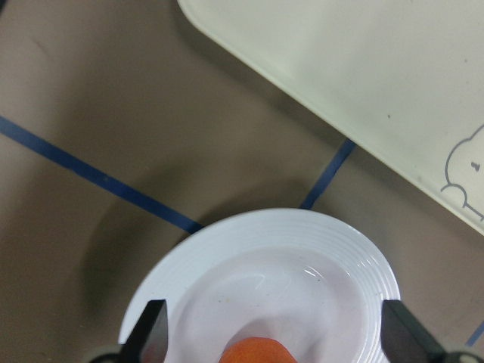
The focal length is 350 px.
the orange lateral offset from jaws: left by 0.8 cm
